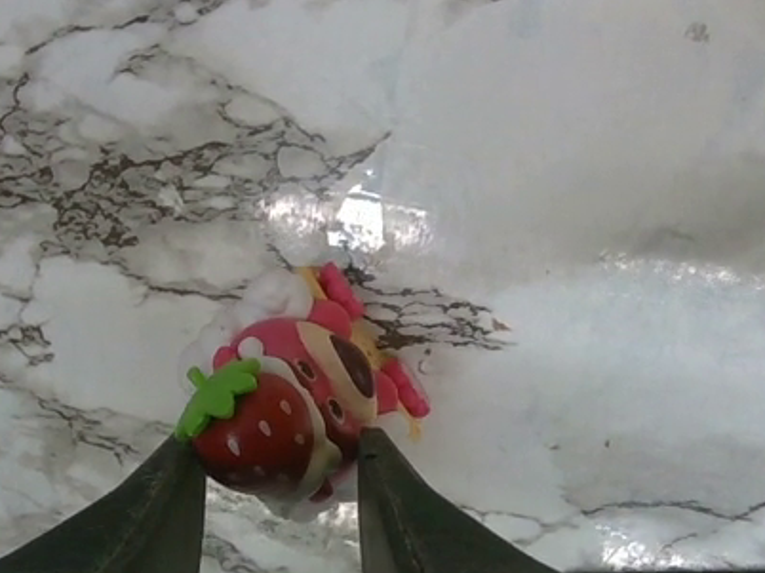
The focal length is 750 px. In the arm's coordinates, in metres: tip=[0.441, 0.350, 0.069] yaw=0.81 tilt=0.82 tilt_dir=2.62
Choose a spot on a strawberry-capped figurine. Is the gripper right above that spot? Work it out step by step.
Strawberry-capped figurine: pixel (288, 372)
Where the gripper would land: (280, 445)
Offset right in the image: about 0.003 m
Offset up in the image: about 0.015 m
Image right, in the arm's axes = (cos(yaw), sin(yaw)) = (cos(0.81), sin(0.81)) = (0.689, 0.724)
Image up, in the arm's axes = (-sin(yaw), cos(yaw)) = (-0.724, 0.689)
Move = offset right * image right + offset up * image up = 0.003 * (0.689, 0.724) + 0.015 * (-0.724, 0.689) = (-0.009, 0.013) m
New position = tip + move = (0.441, 0.350) + (-0.009, 0.013) = (0.432, 0.363) m
Length of the move = sqrt((-0.009)^2 + 0.013^2) = 0.016 m
Lined up (within 0.02 m)? 0.016 < 0.02, so yes
